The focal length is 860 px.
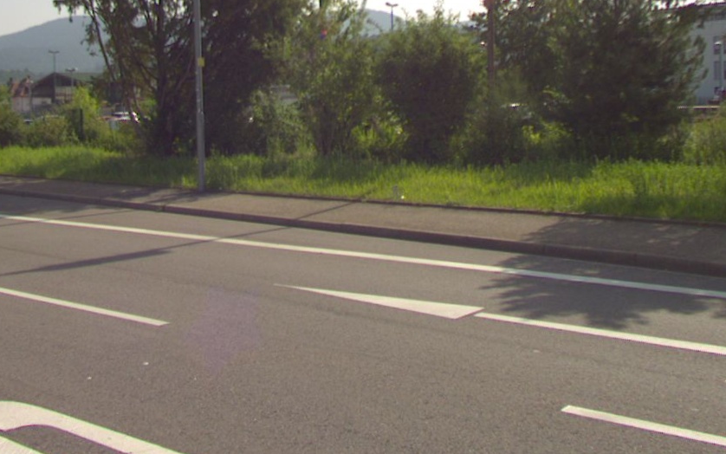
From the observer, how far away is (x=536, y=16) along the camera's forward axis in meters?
34.2

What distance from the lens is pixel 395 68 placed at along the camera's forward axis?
17.4 meters

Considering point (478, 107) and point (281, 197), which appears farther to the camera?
point (478, 107)

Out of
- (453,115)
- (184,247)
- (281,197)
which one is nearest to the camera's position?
(184,247)

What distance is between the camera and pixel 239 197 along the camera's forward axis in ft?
49.8

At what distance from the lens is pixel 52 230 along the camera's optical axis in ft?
40.1

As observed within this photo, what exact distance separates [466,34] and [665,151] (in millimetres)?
4220

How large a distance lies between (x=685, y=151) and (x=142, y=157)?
1255 centimetres

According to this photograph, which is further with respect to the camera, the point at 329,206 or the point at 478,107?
the point at 478,107

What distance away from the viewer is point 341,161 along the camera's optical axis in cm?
1622

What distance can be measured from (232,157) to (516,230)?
11.4 m

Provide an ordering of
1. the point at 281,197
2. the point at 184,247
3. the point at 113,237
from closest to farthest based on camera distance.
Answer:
the point at 184,247
the point at 113,237
the point at 281,197

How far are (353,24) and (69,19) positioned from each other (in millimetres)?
7523

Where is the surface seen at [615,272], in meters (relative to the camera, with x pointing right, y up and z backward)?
(2.44, -0.40, -8.98)

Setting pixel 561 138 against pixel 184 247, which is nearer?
pixel 184 247

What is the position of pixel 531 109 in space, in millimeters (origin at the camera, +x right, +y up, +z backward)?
(3139, 2170, -16700)

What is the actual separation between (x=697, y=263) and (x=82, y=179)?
1367cm

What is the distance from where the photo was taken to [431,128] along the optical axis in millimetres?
17160

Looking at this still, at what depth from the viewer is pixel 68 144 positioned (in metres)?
26.7

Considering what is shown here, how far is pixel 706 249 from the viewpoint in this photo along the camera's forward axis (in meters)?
9.33

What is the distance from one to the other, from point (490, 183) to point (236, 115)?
8.60m

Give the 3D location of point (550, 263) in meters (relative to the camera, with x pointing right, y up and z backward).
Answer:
(1.87, -0.34, -9.25)

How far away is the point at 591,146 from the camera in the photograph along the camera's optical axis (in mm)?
16524
